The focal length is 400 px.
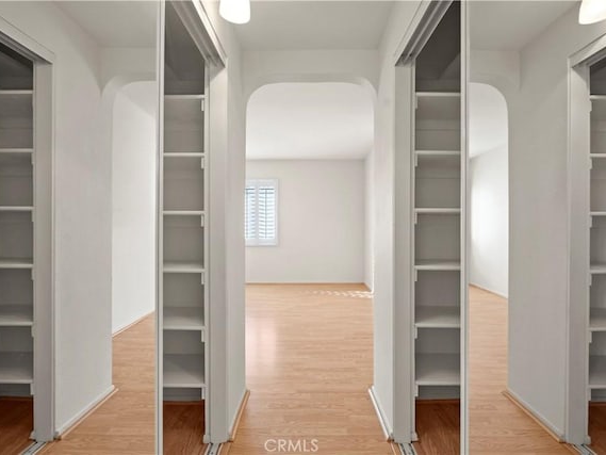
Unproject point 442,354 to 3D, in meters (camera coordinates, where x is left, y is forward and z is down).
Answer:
(-0.71, 2.03, 0.64)

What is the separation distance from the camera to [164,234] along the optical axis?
5.16ft

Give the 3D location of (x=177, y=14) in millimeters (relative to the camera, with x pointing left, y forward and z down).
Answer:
(532, 1694, -901)

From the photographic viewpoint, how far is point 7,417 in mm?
507

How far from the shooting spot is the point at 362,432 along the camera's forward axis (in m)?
2.38

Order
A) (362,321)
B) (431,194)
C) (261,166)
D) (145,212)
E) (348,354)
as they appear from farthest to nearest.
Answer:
1. (261,166)
2. (362,321)
3. (348,354)
4. (431,194)
5. (145,212)

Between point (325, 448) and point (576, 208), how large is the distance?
6.70ft

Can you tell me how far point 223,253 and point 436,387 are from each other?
135 centimetres

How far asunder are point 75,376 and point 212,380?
5.50 feet

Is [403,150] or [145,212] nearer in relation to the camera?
[145,212]

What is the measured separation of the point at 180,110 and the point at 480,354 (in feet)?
4.81

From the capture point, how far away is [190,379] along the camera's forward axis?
1.89m

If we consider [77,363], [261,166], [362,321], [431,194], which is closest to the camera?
[77,363]

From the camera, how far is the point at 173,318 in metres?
1.60

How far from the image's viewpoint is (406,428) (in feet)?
7.31

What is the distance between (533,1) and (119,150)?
0.91 metres

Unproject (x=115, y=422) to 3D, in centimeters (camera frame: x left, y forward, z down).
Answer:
(43, 91, 45)

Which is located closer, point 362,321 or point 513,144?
point 513,144

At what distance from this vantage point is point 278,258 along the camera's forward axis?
9.34 meters

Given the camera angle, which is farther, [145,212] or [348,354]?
[348,354]

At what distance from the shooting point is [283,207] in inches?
367

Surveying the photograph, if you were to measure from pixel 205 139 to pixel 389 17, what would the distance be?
1313mm

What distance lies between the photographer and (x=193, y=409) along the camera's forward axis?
2.04 m
